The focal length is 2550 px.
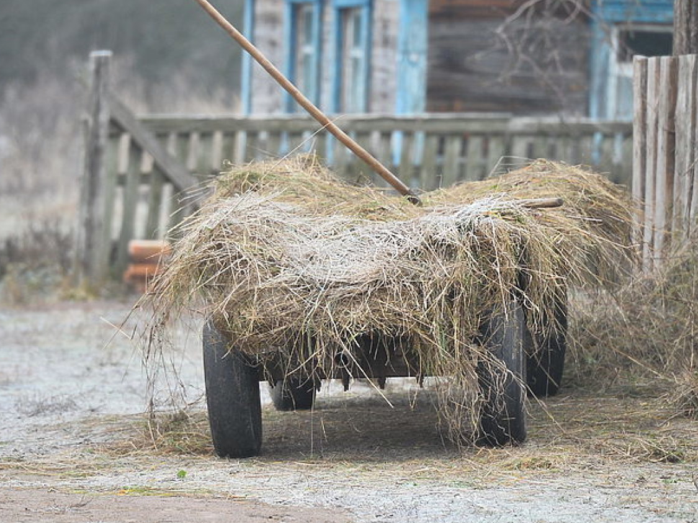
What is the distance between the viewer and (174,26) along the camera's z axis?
77081 mm

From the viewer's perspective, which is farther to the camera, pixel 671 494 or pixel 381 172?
pixel 381 172

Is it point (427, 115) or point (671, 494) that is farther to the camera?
point (427, 115)

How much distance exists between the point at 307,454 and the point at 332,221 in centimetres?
109

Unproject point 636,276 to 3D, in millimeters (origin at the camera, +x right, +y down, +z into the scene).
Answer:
(1597, 83, 14144)

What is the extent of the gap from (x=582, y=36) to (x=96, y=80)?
7.27m

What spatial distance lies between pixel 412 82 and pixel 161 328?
54.4 feet

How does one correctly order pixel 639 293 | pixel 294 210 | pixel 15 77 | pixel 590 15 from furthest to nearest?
pixel 15 77, pixel 590 15, pixel 639 293, pixel 294 210

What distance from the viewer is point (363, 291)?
33.8 feet

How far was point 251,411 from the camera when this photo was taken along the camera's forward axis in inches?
435

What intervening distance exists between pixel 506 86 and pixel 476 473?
1805cm

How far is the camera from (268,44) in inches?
1286

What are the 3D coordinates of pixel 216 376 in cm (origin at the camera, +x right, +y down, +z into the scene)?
(-56, 49, 1083)

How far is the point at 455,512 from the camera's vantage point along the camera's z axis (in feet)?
29.8

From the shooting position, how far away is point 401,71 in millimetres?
27739

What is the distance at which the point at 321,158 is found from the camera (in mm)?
15414

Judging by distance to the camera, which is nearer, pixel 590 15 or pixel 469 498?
pixel 469 498

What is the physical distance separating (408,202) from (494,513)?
348cm

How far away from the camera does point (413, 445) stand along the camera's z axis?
12.0 meters

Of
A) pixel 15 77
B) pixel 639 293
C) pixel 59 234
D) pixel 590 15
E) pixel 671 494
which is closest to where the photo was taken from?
pixel 671 494

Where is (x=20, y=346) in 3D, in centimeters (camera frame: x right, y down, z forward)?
(-242, 63, 1879)

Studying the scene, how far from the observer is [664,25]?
93.2 ft

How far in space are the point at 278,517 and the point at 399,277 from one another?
5.54 ft
